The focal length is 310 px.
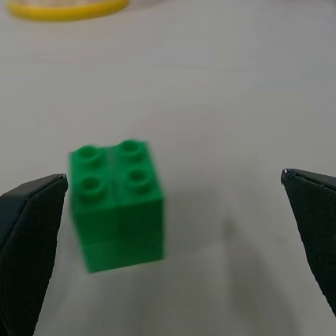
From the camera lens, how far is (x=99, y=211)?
0.105m

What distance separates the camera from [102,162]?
0.122m

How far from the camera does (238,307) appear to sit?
11.6cm

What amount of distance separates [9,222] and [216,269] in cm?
8.9

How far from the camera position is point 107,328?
107 millimetres

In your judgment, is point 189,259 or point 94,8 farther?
point 94,8

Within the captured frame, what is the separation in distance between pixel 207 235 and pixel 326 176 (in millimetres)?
65

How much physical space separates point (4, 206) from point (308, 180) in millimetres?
80

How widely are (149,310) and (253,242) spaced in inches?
2.12

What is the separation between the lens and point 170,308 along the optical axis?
11.5cm

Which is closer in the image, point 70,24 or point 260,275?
point 260,275

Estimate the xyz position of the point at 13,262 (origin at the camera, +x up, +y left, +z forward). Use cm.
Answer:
(-1.9, 3.2, 6.2)

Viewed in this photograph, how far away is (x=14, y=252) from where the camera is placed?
62 mm

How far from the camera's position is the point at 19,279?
64 millimetres

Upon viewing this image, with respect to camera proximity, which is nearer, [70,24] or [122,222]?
[122,222]

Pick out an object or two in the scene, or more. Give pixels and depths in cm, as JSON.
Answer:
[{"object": "small green studded plastic cube", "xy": [118, 205], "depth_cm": 10.5}]

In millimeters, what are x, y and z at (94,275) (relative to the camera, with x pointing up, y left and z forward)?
(-44, 30, 126)

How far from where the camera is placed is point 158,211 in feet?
0.365
